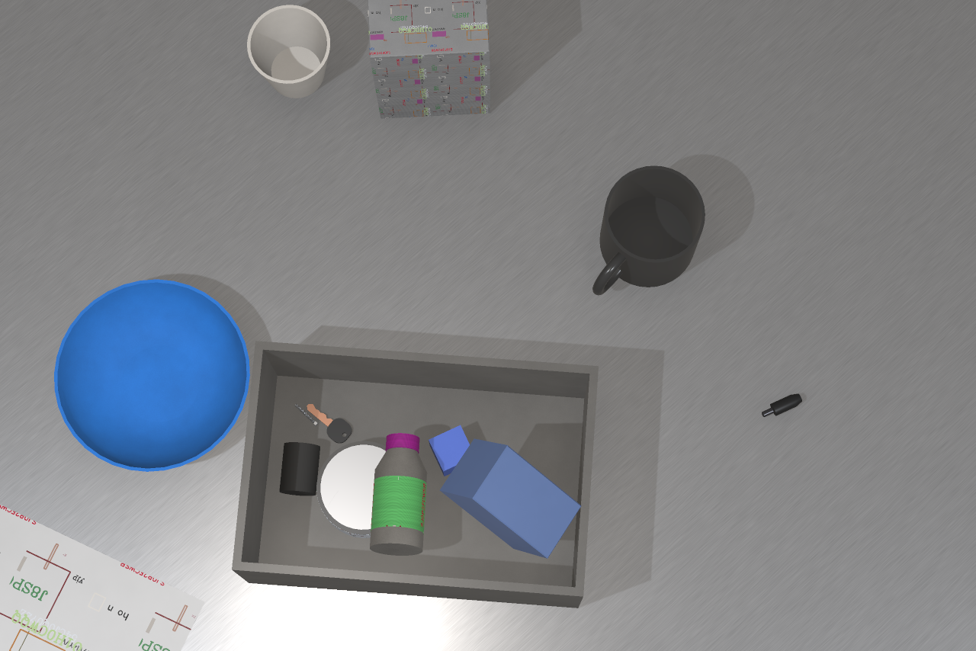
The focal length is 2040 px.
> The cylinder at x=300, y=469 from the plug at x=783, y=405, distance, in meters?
Around 0.45 meters.
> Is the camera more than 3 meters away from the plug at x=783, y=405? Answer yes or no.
No.
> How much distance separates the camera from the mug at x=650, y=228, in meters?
Around 1.92 meters.
